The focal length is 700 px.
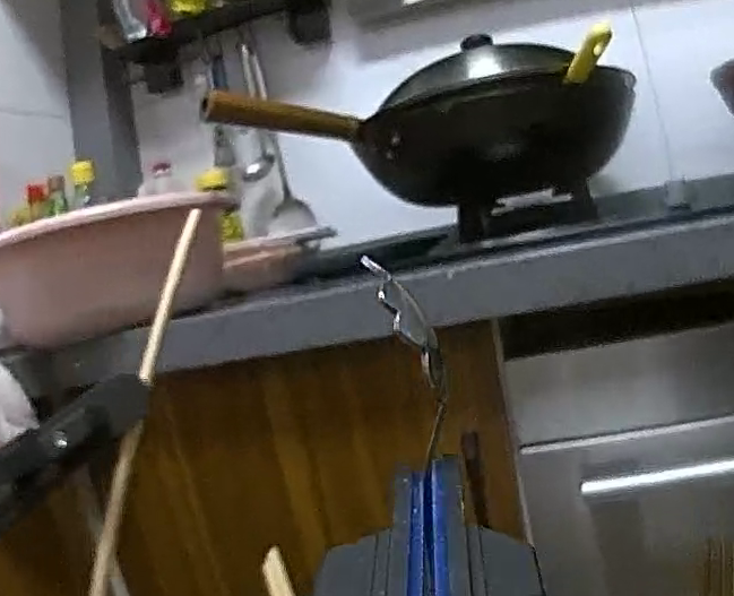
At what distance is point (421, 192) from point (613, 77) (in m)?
0.254

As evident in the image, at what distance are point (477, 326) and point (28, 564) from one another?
1.664ft

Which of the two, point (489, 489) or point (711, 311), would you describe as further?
point (489, 489)

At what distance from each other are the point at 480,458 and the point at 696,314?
21.7cm

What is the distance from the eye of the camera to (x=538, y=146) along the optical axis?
0.721 metres

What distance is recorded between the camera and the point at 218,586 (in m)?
0.684

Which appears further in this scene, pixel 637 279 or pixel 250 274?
pixel 250 274

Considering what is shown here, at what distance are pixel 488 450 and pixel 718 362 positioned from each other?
8.12 inches

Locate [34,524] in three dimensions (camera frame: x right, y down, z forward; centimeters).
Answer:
(-35.0, 23.0, 64.0)

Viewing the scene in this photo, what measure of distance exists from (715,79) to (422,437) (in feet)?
1.919

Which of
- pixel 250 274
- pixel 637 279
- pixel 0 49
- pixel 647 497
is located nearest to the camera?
pixel 637 279

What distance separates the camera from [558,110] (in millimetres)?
694

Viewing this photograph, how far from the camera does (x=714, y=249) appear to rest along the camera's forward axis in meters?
0.472

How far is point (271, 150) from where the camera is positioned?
1176mm

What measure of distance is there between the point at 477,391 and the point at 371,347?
0.097 meters

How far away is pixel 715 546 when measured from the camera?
0.521 m

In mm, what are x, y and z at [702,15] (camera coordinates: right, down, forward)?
(529, -461, 962)

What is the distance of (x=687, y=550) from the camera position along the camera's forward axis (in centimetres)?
53.0

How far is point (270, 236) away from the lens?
1.173 m

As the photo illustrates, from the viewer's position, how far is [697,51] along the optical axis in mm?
974

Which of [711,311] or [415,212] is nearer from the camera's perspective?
[711,311]

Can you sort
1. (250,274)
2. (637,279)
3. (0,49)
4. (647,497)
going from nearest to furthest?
1. (637,279)
2. (647,497)
3. (250,274)
4. (0,49)

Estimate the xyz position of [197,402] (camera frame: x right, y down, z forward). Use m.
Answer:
(-0.165, 0.099, 0.656)
